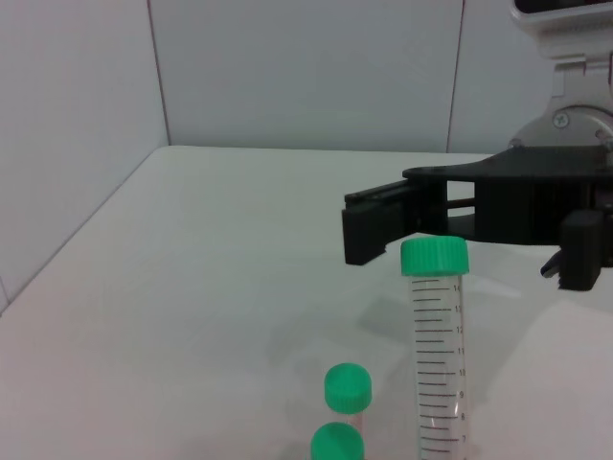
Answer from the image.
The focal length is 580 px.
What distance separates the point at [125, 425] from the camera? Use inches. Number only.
15.0
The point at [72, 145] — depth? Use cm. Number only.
56.9
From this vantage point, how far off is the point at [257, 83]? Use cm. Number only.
74.7
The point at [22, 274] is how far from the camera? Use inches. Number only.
20.1
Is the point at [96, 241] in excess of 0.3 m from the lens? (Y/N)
Y
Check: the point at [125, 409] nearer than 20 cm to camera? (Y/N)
N
